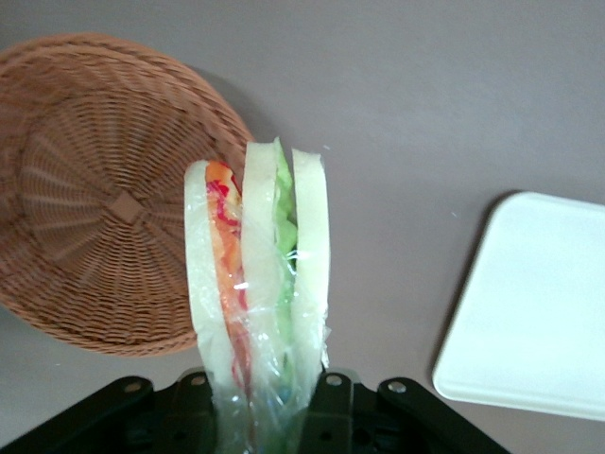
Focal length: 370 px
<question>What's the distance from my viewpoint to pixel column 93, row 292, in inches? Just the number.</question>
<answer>15.4</answer>
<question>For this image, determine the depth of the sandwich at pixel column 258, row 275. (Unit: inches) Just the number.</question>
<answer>5.1</answer>
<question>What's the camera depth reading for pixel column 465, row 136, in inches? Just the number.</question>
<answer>14.0</answer>
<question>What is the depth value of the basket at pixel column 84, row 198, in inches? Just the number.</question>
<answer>13.9</answer>
